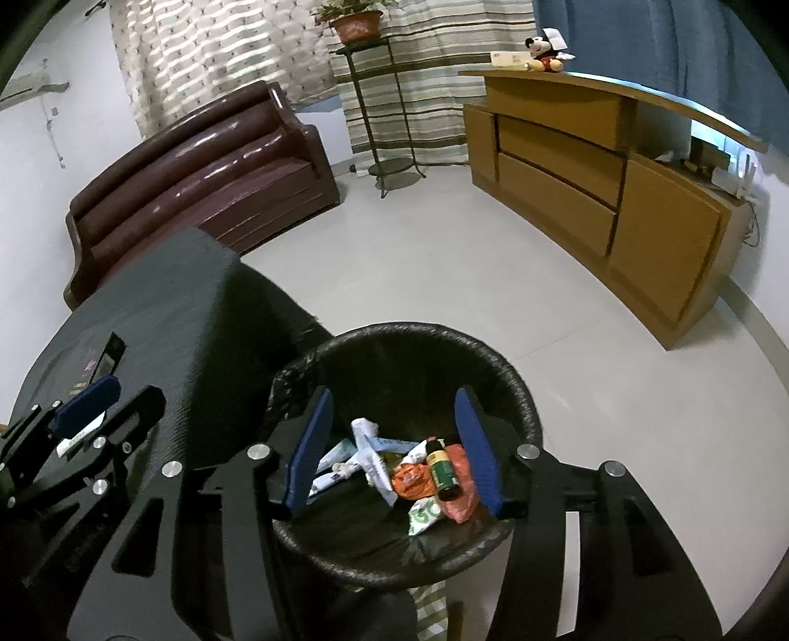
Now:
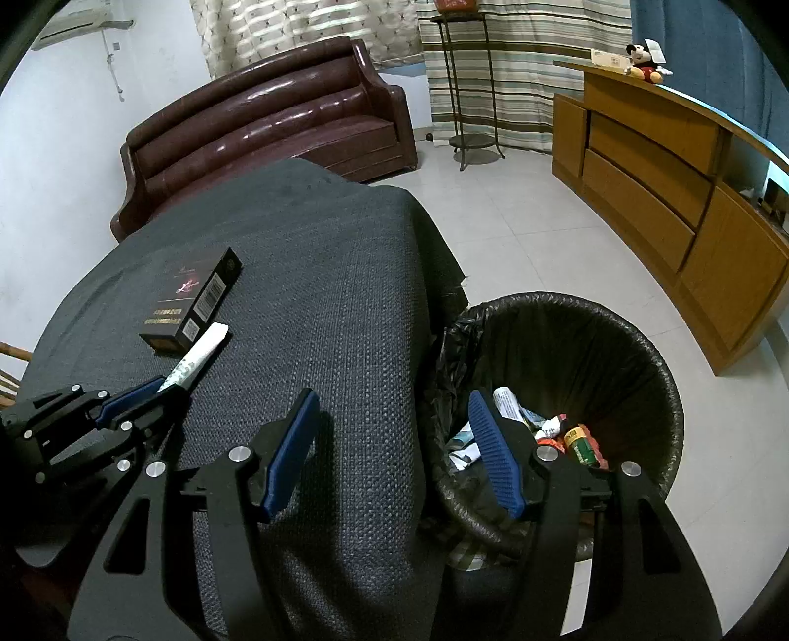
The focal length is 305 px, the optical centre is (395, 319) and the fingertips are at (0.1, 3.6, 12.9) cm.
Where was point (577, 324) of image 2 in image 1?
[417, 348]
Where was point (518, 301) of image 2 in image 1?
[350, 338]
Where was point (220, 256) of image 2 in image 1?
[107, 340]
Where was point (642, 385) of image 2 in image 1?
[501, 394]
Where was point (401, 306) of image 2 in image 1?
[188, 375]
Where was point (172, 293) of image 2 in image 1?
[83, 371]
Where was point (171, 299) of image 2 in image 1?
[82, 375]
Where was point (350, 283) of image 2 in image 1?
[160, 360]
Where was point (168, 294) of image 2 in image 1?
[81, 371]
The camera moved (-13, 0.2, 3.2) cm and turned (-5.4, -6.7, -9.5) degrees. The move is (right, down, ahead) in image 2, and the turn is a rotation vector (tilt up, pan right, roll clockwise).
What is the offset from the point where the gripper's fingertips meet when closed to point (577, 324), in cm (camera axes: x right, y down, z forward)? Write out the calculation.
Match in image 1: (417, 348)
Lens distortion: too large to triangulate
Estimated depth ≈ 26.9 cm
Right of the camera ≈ 18.4 cm
Down from the camera ≈ 0.5 cm
Offset = (right, down, depth) - fingertips = (18.4, 0.5, 26.9) - (0.1, 3.6, 12.9) = (18.3, -3.1, 14.0) cm
Would closing now pinch that exact spot? no
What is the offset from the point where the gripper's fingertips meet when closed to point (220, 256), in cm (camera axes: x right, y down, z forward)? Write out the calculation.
Match in image 1: (107, 340)
Lens distortion: too large to triangulate
Estimated depth ≈ 19.9 cm
Right of the camera ≈ -13.2 cm
Down from the camera ≈ -4.8 cm
Offset = (right, down, depth) - fingertips = (-13.2, -4.8, 19.9) - (0.1, 3.6, 12.9) = (-13.3, -8.4, 7.0) cm
Would closing now pinch that exact spot? no
